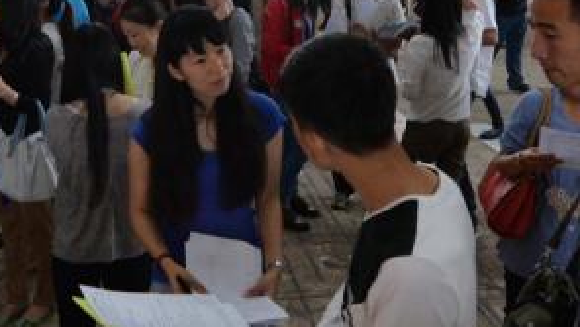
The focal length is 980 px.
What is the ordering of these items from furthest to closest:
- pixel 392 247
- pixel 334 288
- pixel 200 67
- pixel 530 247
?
1. pixel 334 288
2. pixel 530 247
3. pixel 200 67
4. pixel 392 247

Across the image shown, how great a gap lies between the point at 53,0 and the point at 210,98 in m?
2.70

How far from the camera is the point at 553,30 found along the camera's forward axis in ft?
6.00

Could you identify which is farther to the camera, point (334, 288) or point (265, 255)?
point (334, 288)

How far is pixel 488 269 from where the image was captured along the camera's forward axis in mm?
5236

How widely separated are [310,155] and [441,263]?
0.29 meters

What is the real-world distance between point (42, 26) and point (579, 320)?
3.43 metres

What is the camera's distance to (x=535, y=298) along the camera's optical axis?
1942 mm

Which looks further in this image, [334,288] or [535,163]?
[334,288]

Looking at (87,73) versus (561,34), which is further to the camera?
(87,73)

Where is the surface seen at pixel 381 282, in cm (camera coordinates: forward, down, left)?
(144, 18, -13)

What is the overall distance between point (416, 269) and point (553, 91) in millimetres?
1742

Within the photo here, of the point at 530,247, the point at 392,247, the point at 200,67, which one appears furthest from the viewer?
the point at 530,247

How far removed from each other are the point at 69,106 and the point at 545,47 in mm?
1685

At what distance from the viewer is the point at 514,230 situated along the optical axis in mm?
3046

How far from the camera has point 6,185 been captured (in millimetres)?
4064

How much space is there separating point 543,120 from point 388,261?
5.66ft

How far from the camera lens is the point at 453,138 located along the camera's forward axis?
5.01 meters

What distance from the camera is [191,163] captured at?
8.58 feet

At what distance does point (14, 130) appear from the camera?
4147 mm

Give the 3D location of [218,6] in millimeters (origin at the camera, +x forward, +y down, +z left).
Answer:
(5347, -857, 393)

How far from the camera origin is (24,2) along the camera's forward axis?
4225mm

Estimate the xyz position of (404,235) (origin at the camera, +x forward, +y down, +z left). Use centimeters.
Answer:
(147, 11, -17)
